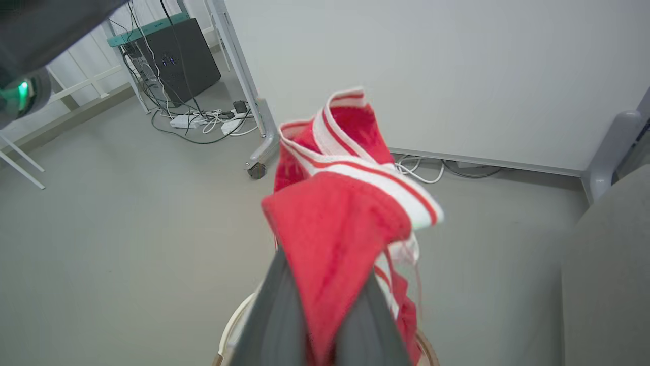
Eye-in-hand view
Does the point at column 105, row 98 lie beyond 140 cm of the camera? -> Yes
What distance separates the point at column 135, row 186 from the camera in centimeters? -> 106.7
what is distance between the point at column 462, row 290 and the point at column 105, row 98
Report lengths in centimeters. -> 280.4
